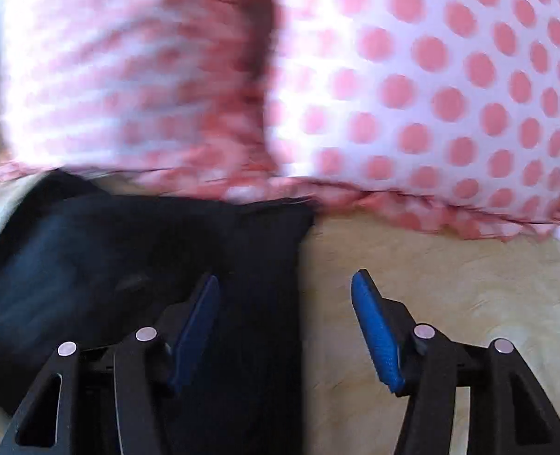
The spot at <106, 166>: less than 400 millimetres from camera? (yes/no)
Yes.
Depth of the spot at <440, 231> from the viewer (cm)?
~24.3 centimetres.
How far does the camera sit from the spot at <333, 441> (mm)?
~129 millimetres.
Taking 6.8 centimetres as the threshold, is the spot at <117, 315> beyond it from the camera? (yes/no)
Yes.
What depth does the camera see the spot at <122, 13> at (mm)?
~203 millimetres.
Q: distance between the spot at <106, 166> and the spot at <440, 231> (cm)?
~37.2 centimetres.
